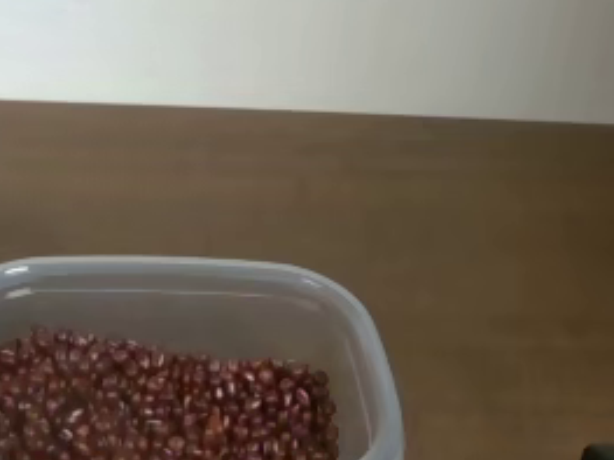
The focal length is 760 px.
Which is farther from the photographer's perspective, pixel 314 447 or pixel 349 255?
pixel 349 255

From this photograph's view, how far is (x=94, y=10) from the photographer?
0.562m

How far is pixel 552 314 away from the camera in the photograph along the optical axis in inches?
16.86

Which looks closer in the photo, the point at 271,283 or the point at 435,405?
the point at 271,283

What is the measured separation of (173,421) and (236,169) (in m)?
0.280

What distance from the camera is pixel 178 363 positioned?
29.8 centimetres

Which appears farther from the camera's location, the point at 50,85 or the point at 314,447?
the point at 50,85

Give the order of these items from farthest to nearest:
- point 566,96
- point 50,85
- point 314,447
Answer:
point 566,96
point 50,85
point 314,447

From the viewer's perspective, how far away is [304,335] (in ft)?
0.985

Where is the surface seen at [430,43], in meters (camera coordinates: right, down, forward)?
(0.096, -0.148, 0.610)

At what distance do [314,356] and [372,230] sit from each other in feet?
0.631

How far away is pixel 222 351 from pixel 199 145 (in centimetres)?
27.7

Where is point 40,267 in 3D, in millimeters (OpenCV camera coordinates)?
(-103, 15, 283)

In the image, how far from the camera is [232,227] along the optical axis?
18.32 inches

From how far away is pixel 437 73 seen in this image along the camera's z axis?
624 millimetres

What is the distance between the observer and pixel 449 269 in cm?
45.5

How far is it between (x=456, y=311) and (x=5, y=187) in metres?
0.290

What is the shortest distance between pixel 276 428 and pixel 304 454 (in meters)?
0.015

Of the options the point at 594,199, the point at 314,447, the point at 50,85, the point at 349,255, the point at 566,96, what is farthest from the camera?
the point at 566,96

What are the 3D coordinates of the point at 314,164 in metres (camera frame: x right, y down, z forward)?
(0.003, -0.047, 0.549)

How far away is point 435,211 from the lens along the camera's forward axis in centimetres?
51.0

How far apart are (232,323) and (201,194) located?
0.204 meters

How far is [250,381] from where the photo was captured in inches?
11.65
